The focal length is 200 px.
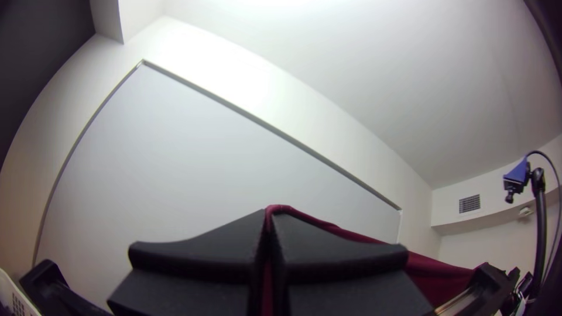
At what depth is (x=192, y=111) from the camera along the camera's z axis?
880 mm

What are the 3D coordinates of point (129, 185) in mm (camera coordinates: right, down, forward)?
(-562, 95, 683)

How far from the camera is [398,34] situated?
0.657 m

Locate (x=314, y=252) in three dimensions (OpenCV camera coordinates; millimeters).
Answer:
(12, 23, 46)

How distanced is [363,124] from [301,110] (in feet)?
1.561

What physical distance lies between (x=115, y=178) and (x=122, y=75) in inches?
21.83

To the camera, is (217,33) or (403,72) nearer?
(403,72)

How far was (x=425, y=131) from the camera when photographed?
102.2cm

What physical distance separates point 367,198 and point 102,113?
151.1 cm

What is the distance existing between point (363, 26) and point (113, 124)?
49.12 inches

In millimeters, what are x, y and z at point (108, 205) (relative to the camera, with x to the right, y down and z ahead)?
(-646, 178, 621)

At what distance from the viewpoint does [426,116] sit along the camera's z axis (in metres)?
0.936

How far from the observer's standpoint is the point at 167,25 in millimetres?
978

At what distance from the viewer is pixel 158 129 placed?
2.624 feet

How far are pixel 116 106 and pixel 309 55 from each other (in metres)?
1.025

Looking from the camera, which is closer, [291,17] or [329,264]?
[329,264]

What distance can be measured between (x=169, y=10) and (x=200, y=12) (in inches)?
10.03

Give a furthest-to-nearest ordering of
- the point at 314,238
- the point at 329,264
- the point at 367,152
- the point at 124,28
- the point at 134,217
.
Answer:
the point at 367,152 > the point at 124,28 > the point at 134,217 > the point at 314,238 > the point at 329,264

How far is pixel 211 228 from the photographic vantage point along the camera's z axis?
0.755m

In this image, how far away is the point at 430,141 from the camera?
106.1 centimetres

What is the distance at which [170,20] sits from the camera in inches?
39.25

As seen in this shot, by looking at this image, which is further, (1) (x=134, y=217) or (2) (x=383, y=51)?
(2) (x=383, y=51)

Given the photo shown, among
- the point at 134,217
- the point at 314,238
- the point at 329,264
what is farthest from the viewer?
the point at 134,217
